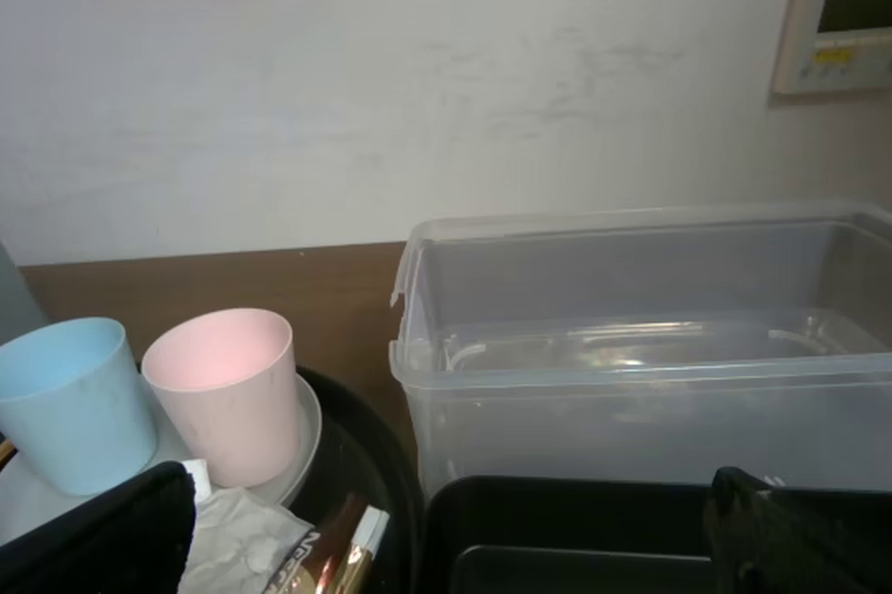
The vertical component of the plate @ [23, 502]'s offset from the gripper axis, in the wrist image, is 0.162 meters down.
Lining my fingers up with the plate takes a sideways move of 0.242 meters to the left.
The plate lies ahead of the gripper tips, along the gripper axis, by 0.153 meters.
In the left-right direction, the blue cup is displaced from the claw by 0.188 meters to the left.
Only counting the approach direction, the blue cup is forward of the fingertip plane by 0.150 meters.
